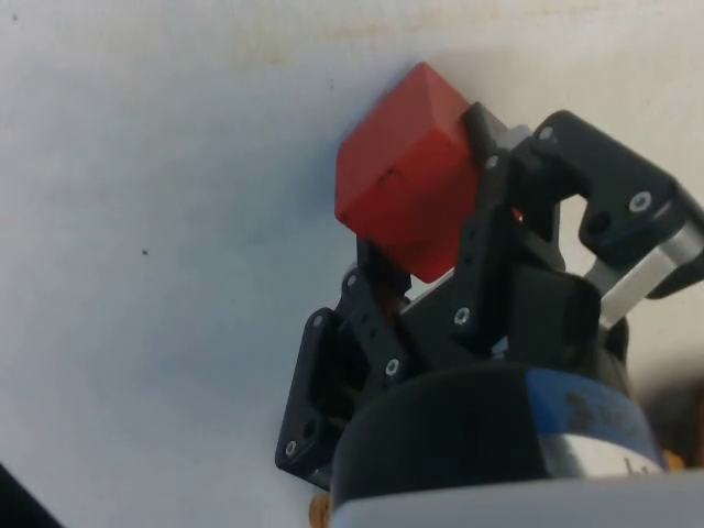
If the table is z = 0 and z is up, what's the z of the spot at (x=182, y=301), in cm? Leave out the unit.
0.0
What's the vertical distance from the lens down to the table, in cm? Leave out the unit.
24.0
